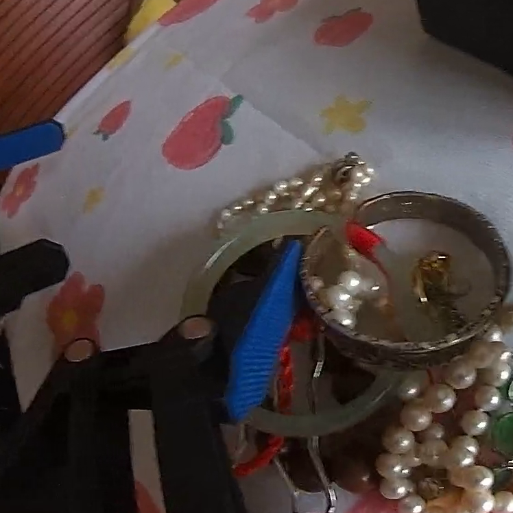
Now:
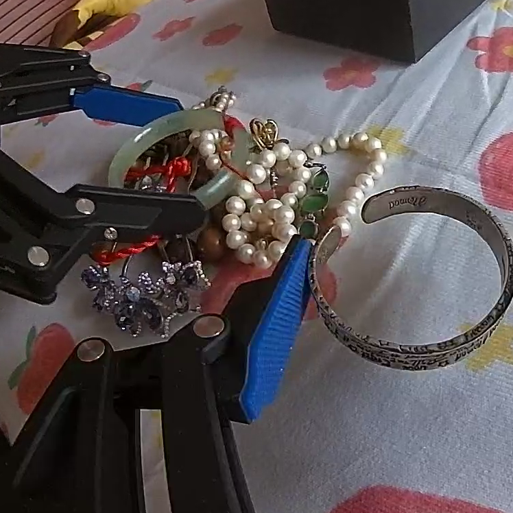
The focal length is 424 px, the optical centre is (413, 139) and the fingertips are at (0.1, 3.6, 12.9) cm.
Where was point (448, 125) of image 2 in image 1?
out of view
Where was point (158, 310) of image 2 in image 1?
out of view
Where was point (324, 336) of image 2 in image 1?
out of view
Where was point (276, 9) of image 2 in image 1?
[432, 7]
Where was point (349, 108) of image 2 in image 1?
out of view
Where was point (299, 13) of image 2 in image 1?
[471, 21]
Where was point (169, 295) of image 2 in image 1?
out of view
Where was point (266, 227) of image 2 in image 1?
[440, 467]
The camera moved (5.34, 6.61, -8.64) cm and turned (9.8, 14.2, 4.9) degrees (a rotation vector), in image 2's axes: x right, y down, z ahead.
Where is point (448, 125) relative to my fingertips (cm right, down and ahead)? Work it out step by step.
Match in image 1: out of view, so can't triangulate
Estimated depth ≈ 20.2 cm
Right of the camera = (x - centre x) * depth / focal length = (448 - 413) * 20.2 / 424 = 1.7 cm
Down from the camera = (y - centre y) * depth / focal length = (125 - 139) * 20.2 / 424 = -0.7 cm
From the fingertips = (right, down, depth) - fingertips = (1.7, -0.7, 20.2) - (0.1, 3.6, 12.9) = (1.6, -4.3, 7.3) cm
Between the fingers? no
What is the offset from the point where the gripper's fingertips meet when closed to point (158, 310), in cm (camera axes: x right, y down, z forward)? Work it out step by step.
Match in image 1: out of view, so can't triangulate
Estimated depth ≈ 12.5 cm
Right of the camera ≈ -9.3 cm
Down from the camera ≈ 6.2 cm
From the fingertips = (right, down, depth) - fingertips = (-9.3, 6.2, 12.5) - (0.1, 3.6, 12.9) = (-9.4, 2.6, -0.4) cm
Between the fingers? no
